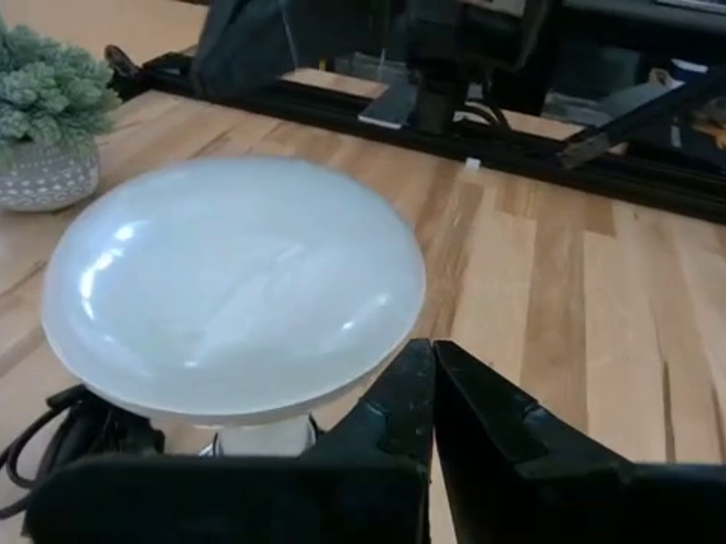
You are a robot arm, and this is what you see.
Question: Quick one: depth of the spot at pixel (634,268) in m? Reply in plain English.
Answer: From the viewpoint of this photo, the spot at pixel (634,268) is 0.425 m away.

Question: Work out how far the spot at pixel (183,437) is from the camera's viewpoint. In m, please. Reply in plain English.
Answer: The spot at pixel (183,437) lies at roughly 0.266 m from the camera.

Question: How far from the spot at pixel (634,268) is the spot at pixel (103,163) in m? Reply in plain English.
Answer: The distance separating the spot at pixel (103,163) and the spot at pixel (634,268) is roughly 0.502 m.

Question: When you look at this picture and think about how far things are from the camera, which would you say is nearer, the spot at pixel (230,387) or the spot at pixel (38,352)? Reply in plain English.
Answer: Of the spot at pixel (38,352) and the spot at pixel (230,387), the one nearer the lens is the spot at pixel (230,387).

